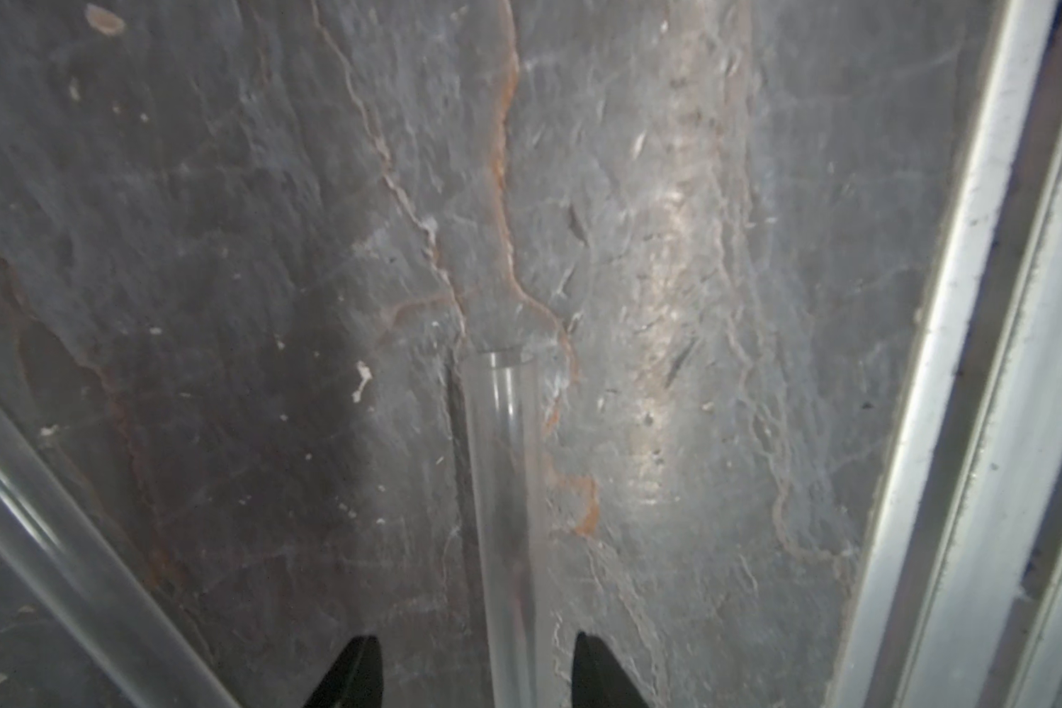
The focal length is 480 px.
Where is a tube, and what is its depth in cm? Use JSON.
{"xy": [497, 375], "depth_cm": 10.0}
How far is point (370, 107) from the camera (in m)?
0.087
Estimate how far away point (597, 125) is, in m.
0.088
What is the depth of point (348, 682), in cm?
7.9
